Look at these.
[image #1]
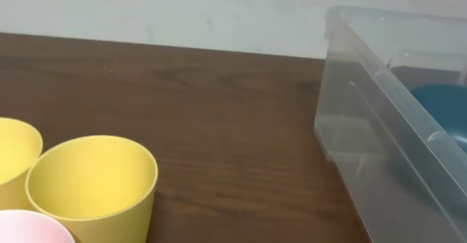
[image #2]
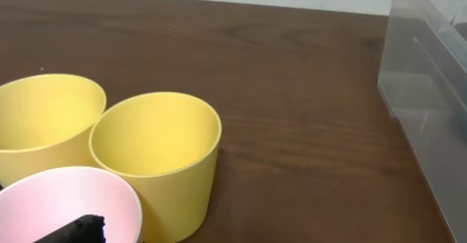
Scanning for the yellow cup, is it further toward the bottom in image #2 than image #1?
no
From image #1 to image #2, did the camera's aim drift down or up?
down
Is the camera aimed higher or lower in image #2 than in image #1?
lower
